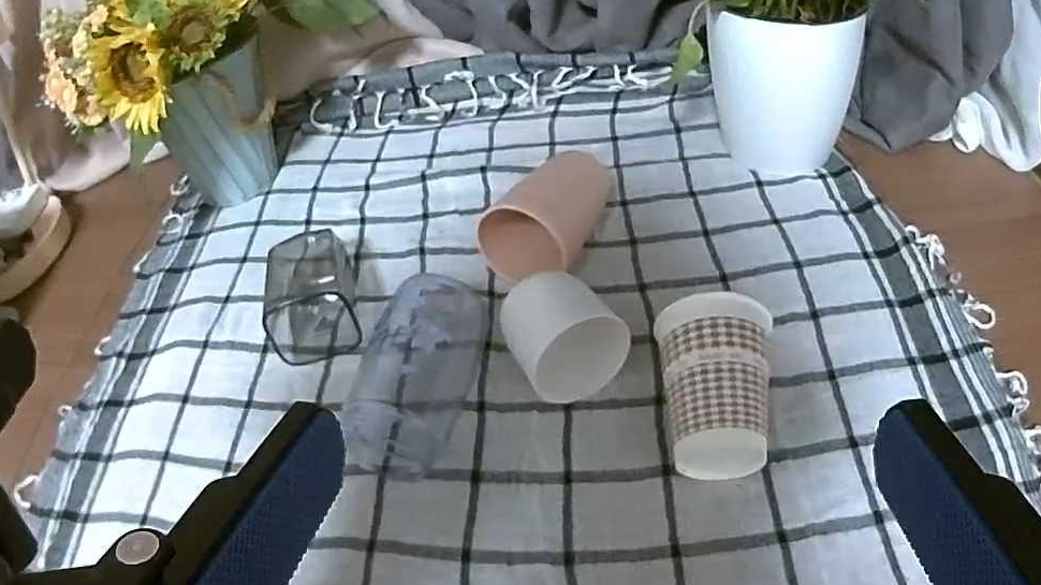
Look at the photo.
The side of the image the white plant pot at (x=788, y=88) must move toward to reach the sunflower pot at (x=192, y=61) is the left.
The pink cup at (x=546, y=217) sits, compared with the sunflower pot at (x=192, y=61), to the right in the photo.
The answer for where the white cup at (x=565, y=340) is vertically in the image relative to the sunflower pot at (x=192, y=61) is down.
